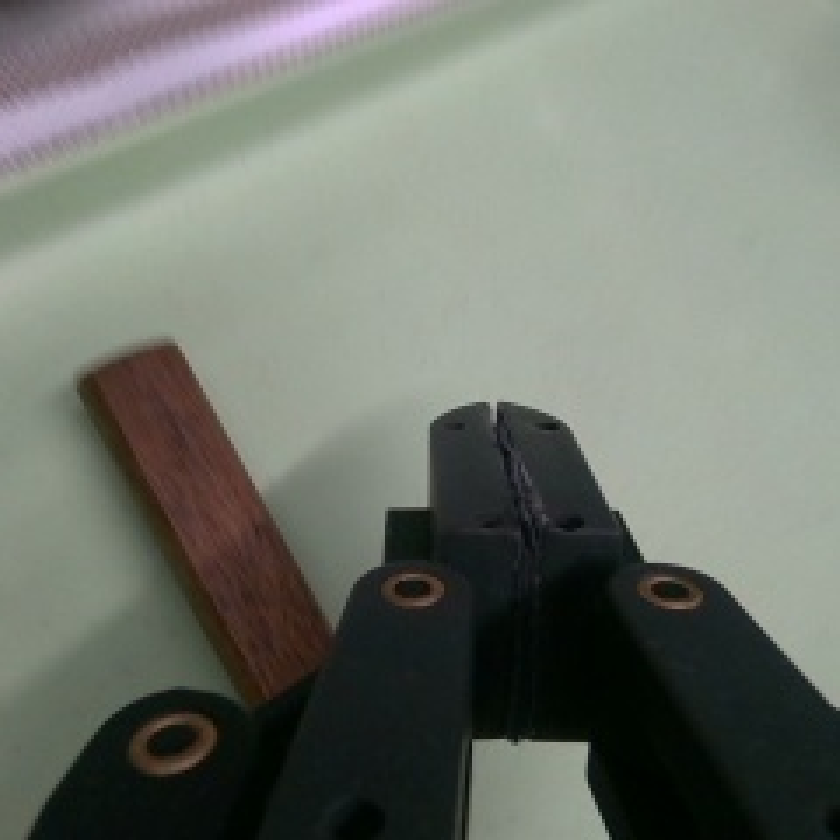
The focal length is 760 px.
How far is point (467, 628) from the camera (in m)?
0.066
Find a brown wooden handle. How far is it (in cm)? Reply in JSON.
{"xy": [145, 400], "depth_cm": 11.8}
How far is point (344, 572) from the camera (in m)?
0.122
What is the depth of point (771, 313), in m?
0.188
